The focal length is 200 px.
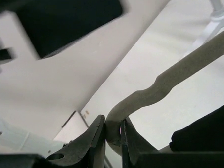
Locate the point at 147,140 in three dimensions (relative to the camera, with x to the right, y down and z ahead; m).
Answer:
(0.096, 0.151, 0.516)

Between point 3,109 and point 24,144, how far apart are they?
0.32 m

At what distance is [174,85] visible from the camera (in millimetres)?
115

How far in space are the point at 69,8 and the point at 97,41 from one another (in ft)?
2.15

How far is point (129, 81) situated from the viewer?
712 millimetres

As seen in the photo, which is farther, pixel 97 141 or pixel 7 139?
pixel 7 139

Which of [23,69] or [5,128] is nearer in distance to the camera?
[5,128]

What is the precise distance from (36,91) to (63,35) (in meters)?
0.67

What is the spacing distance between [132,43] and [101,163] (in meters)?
0.78

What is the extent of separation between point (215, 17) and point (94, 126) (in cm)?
57.4

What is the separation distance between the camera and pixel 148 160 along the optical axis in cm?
3.2

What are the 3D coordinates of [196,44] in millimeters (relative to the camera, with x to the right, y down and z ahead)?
(243, -113, 555)

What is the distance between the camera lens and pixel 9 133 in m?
0.46

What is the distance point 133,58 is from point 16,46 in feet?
1.38

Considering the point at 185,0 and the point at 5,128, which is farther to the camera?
the point at 185,0

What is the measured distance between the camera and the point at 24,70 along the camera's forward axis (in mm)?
711

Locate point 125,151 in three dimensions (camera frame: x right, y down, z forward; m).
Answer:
(0.006, 0.027, 0.077)

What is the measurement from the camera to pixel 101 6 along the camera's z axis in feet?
0.42

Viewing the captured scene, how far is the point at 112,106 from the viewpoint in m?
0.70

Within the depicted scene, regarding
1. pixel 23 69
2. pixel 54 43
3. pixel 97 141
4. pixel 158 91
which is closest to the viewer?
pixel 97 141

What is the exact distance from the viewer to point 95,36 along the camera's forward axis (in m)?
0.77

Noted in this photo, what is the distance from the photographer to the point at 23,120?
778 mm

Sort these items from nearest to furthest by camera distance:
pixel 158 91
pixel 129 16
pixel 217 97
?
1. pixel 158 91
2. pixel 217 97
3. pixel 129 16
